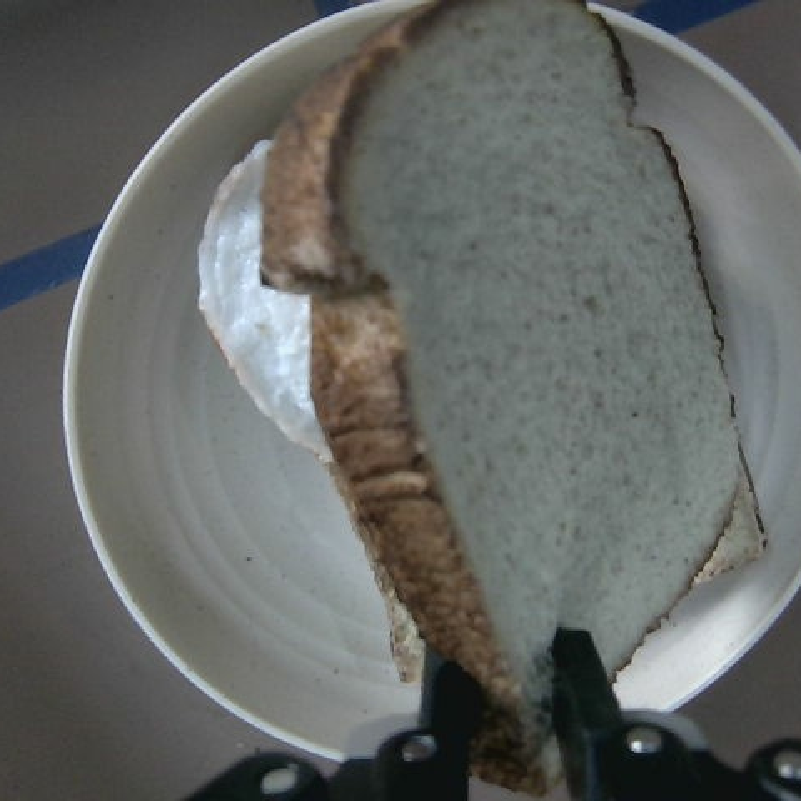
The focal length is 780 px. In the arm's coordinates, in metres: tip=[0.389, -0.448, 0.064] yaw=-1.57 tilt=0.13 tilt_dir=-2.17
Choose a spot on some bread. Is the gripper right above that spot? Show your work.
Bread: at (523, 401)
Spot straight below the gripper: (507, 679)
Gap right in the picture ≈ 0.001 m
Gap up in the picture ≈ 0.061 m
Picture right, in the arm's axes = (cos(yaw), sin(yaw)) = (cos(-1.57), sin(-1.57)) = (0.001, -1.000)
Picture up, in the arm's axes = (-sin(yaw), cos(yaw)) = (1.000, 0.001)
Move = gap right × picture right + gap up × picture up = 0.001 × (0.001, -1.000) + 0.061 × (1.000, 0.001) = (0.061, -0.001) m
Target = tip + move = (0.389, -0.448) + (0.061, -0.001) = (0.450, -0.449) m
Length of the move = √(0.061² + (-0.001)²) = 0.061 m
Lined up (within 0.02 m)? 0.061 ≥ 0.02, so no
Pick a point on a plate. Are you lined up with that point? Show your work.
Plate: at (231, 551)
Spot straight below the gripper: (507, 679)
Gap right in the picture ≈ -0.065 m
Gap up in the picture ≈ 0.009 m
Picture right, in the arm's axes = (cos(yaw), sin(yaw)) = (cos(-1.57), sin(-1.57)) = (0.001, -1.000)
Picture up, in the arm's axes = (-sin(yaw), cos(yaw)) = (1.000, 0.001)
Move = gap right × picture right + gap up × picture up = -0.065 × (0.001, -1.000) + 0.009 × (1.000, 0.001) = (0.009, 0.065) m
Target = tip + move = (0.389, -0.448) + (0.009, 0.065) = (0.398, -0.383) m
Length of the move = √(0.009² + 0.065²) = 0.066 m
Lined up (within 0.02 m)? 0.066 ≥ 0.02, so no
